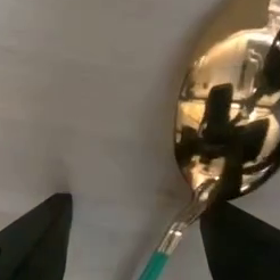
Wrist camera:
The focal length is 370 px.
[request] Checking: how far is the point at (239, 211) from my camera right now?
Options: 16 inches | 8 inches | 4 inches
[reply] 4 inches
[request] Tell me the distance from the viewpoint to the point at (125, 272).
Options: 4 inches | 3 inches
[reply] 4 inches
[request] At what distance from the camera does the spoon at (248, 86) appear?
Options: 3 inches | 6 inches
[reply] 3 inches
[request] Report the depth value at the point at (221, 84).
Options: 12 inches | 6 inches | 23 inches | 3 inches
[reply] 3 inches
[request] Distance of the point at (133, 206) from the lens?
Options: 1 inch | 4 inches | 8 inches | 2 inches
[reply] 4 inches
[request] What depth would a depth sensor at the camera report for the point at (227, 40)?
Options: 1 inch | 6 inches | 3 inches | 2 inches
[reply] 3 inches
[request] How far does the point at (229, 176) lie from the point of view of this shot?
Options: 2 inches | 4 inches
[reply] 4 inches
